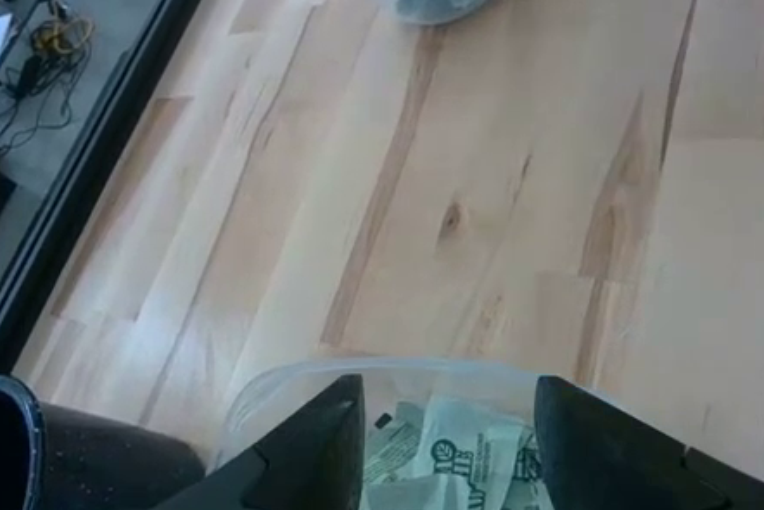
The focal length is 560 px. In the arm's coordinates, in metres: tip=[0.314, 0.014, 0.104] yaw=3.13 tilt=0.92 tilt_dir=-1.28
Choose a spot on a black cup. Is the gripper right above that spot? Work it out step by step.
Black cup: pixel (6, 453)
Going straight down, the gripper lands at: (538, 489)
Error right in the picture ~ -0.209 m
Error up in the picture ~ 0.022 m
Picture right, in the arm's axes = (cos(yaw), sin(yaw)) = (cos(3.13), sin(3.13)) = (-1.000, 0.012)
Picture up, in the arm's axes = (-sin(yaw), cos(yaw)) = (-0.012, -1.000)
Move = error right * picture right + error up * picture up = -0.209 * (-1.000, 0.012) + 0.022 * (-0.012, -1.000) = (0.209, -0.025) m
Goal = tip + move = (0.314, 0.014) + (0.209, -0.025) = (0.523, -0.011) m
Length of the move = sqrt(0.209**2 + (-0.025)**2) = 0.210 m
Lined up (within 0.02 m)? 0.210 >= 0.02, so no
